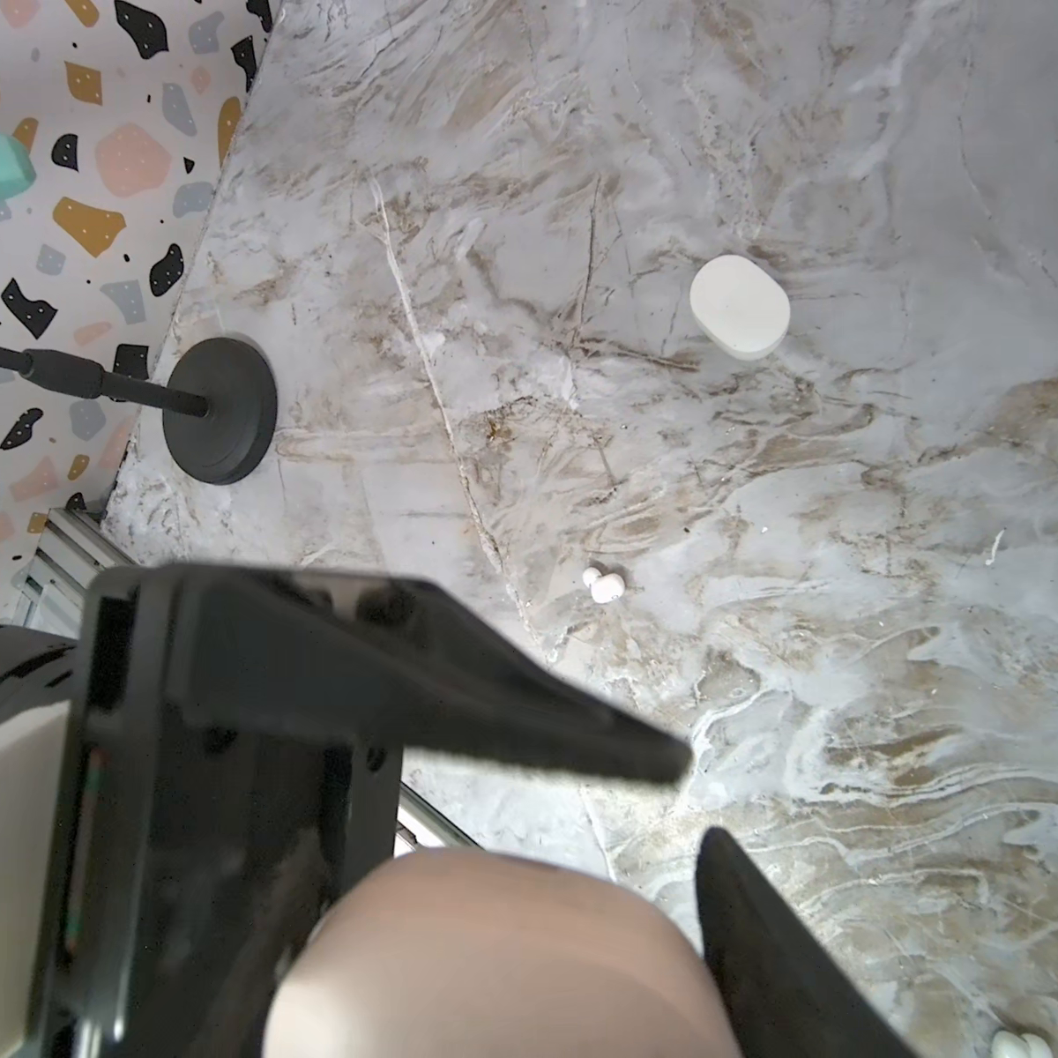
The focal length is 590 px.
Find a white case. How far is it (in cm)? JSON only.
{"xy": [741, 308], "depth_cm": 33.4}
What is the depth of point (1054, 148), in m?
0.304
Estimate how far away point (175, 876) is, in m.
0.096
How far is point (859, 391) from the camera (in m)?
0.333
